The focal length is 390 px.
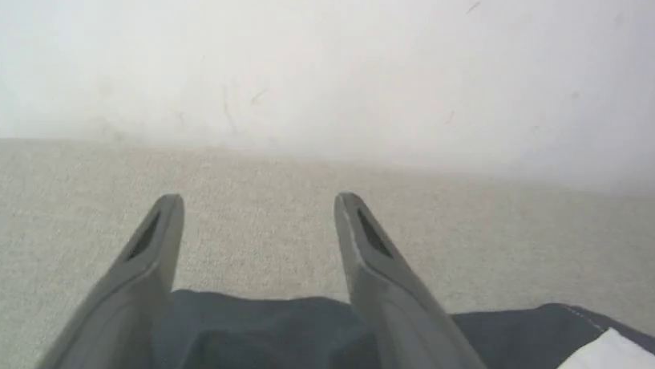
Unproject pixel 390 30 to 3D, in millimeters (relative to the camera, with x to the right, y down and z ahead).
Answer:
(63, -155, 399)

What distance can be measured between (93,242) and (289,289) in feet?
0.476

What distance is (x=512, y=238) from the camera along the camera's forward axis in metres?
0.350

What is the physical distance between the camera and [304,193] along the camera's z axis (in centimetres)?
35.0

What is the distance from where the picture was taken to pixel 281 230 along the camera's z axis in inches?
12.14

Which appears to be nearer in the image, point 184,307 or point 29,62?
point 184,307

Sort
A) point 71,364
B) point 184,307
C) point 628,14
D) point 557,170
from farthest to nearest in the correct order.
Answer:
1. point 557,170
2. point 628,14
3. point 184,307
4. point 71,364

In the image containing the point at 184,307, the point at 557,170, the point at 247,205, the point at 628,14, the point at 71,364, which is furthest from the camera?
the point at 557,170

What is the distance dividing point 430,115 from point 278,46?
0.644 feet

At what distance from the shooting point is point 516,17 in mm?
393

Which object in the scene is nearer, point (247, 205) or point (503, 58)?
point (247, 205)

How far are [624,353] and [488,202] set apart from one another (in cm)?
14.6

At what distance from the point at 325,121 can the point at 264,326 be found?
0.296m

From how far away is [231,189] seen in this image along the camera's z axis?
1.109 feet

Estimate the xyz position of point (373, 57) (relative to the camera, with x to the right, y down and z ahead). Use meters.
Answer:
(0.048, -0.135, 0.421)

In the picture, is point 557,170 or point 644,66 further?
point 557,170

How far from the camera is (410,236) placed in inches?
12.87

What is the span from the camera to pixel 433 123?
491mm

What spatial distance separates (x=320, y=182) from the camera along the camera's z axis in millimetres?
368

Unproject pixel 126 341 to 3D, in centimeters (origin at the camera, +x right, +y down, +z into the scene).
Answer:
(-3.4, 2.7, 6.5)

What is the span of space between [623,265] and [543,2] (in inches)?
9.46

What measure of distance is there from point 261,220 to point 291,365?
0.407ft

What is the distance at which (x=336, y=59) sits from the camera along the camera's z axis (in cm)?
42.1
